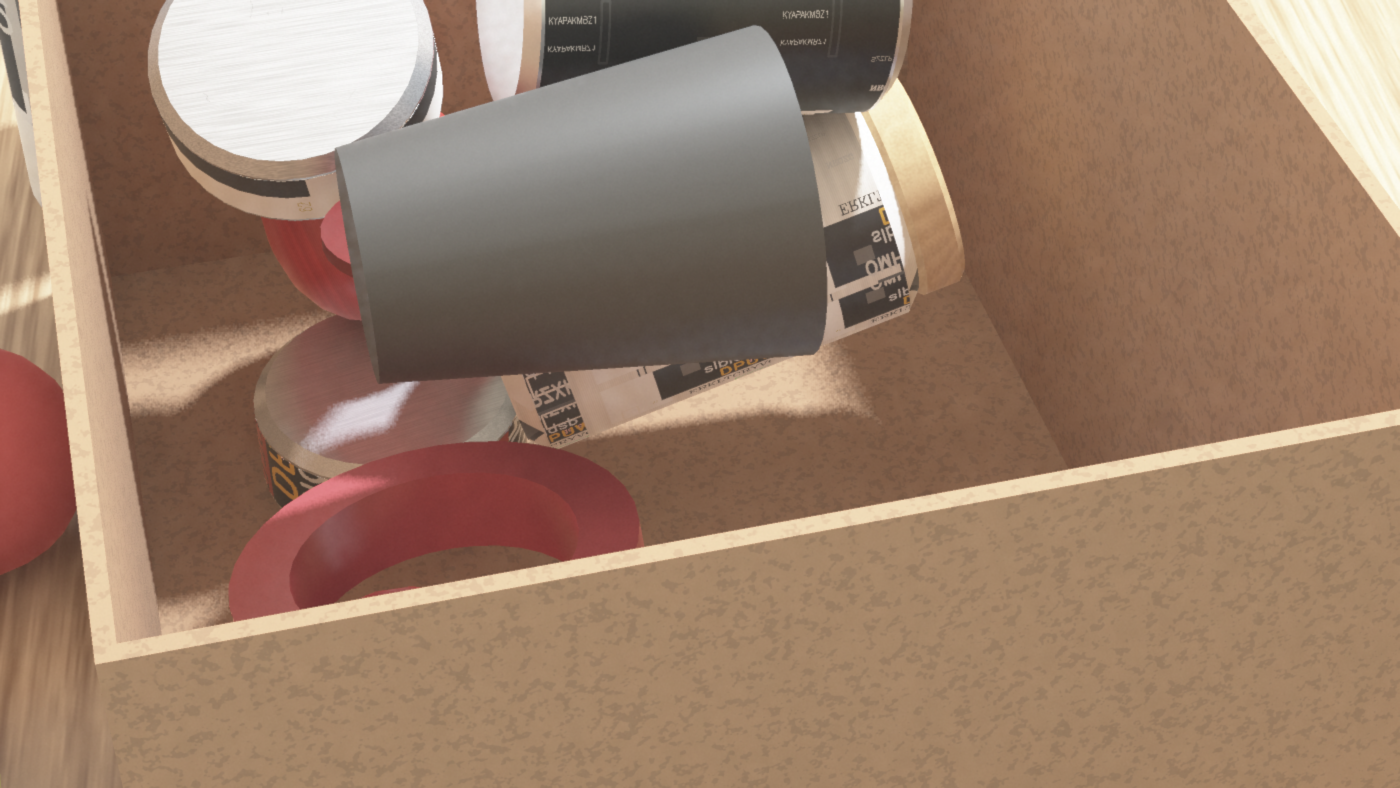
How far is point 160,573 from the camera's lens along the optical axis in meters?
0.827

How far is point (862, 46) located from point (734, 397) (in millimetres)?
183

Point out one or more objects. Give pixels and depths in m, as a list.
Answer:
- can (287,91): 0.782 m

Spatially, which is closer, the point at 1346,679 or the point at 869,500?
the point at 1346,679

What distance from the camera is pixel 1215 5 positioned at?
680mm

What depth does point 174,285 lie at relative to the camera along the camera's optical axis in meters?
0.932

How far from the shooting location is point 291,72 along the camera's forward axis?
78.4 centimetres

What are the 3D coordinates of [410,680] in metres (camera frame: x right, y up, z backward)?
(-0.057, -0.057, -0.529)

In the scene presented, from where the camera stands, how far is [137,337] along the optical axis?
2.990 feet

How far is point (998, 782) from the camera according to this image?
59.8cm

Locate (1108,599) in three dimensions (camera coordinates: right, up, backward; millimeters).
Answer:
(87, -44, -566)

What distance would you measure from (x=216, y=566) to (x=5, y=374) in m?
0.088

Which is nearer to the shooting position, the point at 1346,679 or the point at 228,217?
the point at 1346,679

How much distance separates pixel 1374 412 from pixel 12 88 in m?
0.522

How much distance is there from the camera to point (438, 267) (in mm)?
642

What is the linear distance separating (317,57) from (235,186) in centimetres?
4.5

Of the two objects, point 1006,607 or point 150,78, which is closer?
point 1006,607

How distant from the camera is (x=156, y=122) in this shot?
89.9 cm
